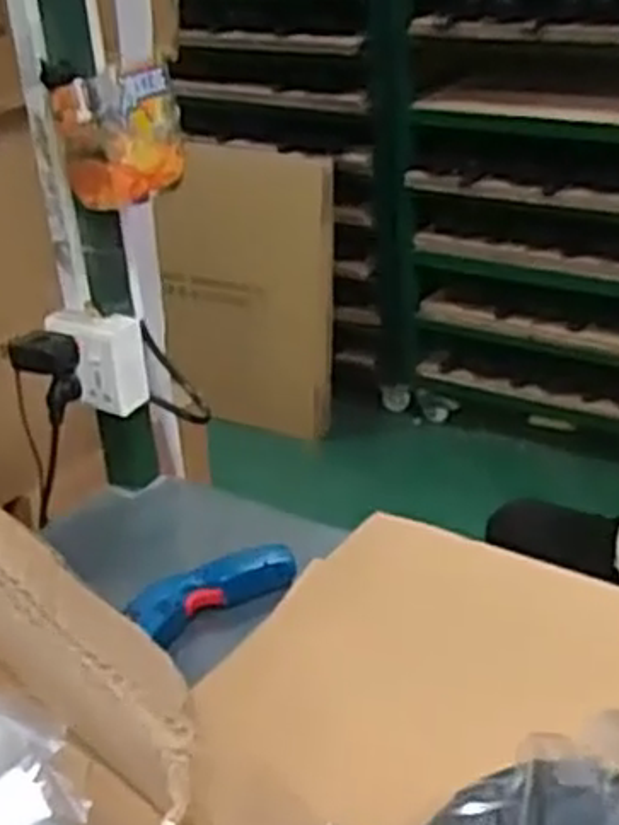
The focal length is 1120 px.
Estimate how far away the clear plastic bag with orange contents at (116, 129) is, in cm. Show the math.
Endpoints: (107, 71), (135, 204)
Physical span ≈ 11.6 cm
Span in pixels = √((135 - 107)² + (204 - 71)²) = 136 px
Distance from the camera = focal length · physical span / span in pixels = 1120 · 11.6 / 136 = 95.5 cm
